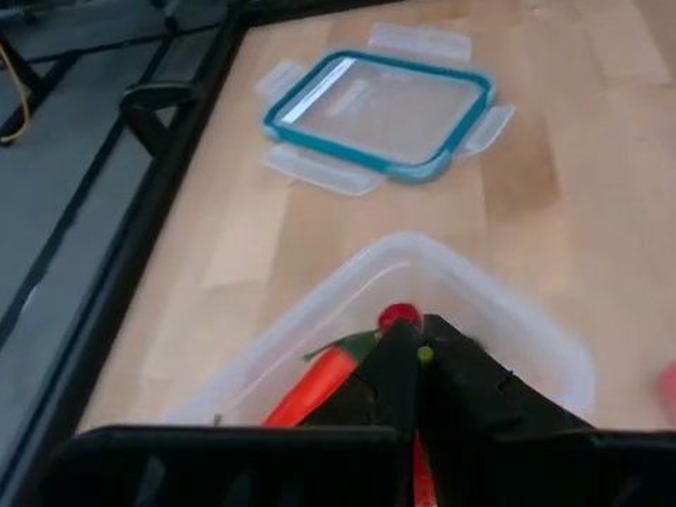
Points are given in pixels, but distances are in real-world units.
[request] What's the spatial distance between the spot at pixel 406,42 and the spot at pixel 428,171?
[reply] Estimated: 15.3 centimeters.
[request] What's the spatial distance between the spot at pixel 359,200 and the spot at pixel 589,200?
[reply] Estimated: 14.9 centimeters.
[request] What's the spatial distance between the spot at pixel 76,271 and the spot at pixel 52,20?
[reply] Estimated: 229.0 centimeters.
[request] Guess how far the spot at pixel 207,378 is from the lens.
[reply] Its depth is about 26.9 centimeters.
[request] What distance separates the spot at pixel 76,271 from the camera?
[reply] Approximately 162.8 centimeters.
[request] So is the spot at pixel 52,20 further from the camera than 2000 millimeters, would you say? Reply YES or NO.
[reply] YES
